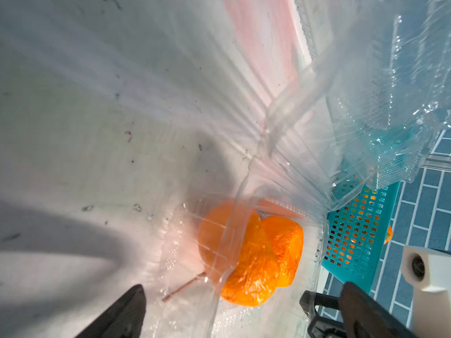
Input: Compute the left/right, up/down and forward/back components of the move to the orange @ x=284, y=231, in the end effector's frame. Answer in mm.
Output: Move 36 millimeters to the right, 39 millimeters down and 75 millimeters forward.
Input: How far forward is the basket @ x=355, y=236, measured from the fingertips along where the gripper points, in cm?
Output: Approx. 22.9 centimeters.
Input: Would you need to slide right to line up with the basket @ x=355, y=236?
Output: yes
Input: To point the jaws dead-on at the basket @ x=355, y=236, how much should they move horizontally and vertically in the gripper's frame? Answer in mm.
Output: The in-plane displacement from the gripper axis to the basket @ x=355, y=236 amounts to 217 millimeters to the right and 192 millimeters down.
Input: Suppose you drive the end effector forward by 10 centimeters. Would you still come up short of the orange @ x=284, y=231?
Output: no
